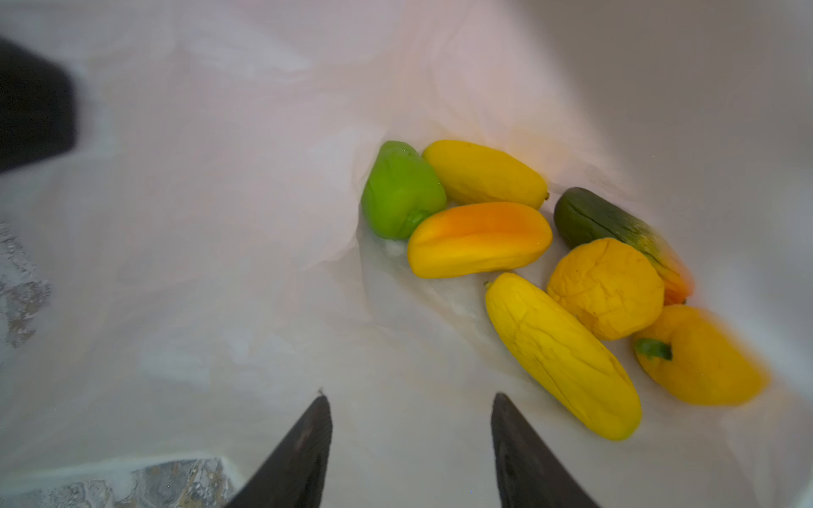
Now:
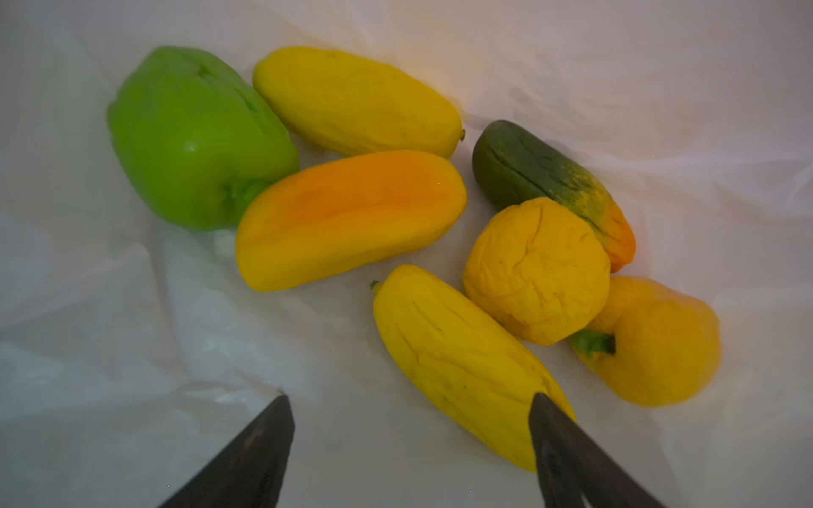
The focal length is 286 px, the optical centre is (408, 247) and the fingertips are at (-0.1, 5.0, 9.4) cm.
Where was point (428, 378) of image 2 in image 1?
[524, 342]
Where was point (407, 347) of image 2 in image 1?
[511, 319]
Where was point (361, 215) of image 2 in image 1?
[485, 235]
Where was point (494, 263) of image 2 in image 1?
[572, 272]
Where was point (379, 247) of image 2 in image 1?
[494, 258]
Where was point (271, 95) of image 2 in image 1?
[432, 166]
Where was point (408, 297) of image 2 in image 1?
[512, 288]
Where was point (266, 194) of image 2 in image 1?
[429, 219]
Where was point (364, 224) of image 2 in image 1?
[487, 241]
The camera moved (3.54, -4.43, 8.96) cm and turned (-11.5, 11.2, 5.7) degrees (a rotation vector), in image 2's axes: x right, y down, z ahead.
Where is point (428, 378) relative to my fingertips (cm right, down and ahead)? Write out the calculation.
Match in image 1: (524, 342)
Lens distortion: small
With the camera's turn undone = (524, 342) rotated by (11.5, -11.2, -5.7) degrees = (465, 270)
Disparity in y = 270 - 378 = -108 px
Pixels from centre = 270 - 247 = 23 px
Depth = (focal length * move down - pixels from centre * move ahead) / disparity = (286 * (-4.43) - 23 * 8.96) / (-108) = (-1266.98 - 206.08) / (-108) = -1473.06 / (-108) = 13.6 cm
Right of the camera: about 0.9 cm
Down from the camera: about 5.9 cm
From the fingertips = (right, down, depth) - fingertips = (0.9, 5.9, 13.6) - (-0.1, 5.0, 9.4) = (1.0, 0.9, 4.2) cm
Is that point where the fingertips would close? no
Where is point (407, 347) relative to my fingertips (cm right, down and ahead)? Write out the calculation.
Match in image 1: (511, 319)
Lens distortion: small
With the camera's turn undone = (511, 319) rotated by (11.5, -11.2, -5.7) degrees = (453, 251)
Disparity in y = 251 - 347 = -96 px
Pixels from centre = 251 - 247 = 4 px
Depth = (focal length * move down - pixels from centre * move ahead) / disparity = (286 * (-4.43) - 4 * 8.96) / (-96) = (-1266.98 - 35.84) / (-96) = -1302.82 / (-96) = 13.6 cm
Right of the camera: about -0.1 cm
Down from the camera: about 4.5 cm
From the fingertips = (right, down, depth) - fingertips = (-0.1, 4.5, 13.6) - (-0.1, 5.0, 9.4) = (0.0, -0.5, 4.2) cm
Is that point where the fingertips would close? no
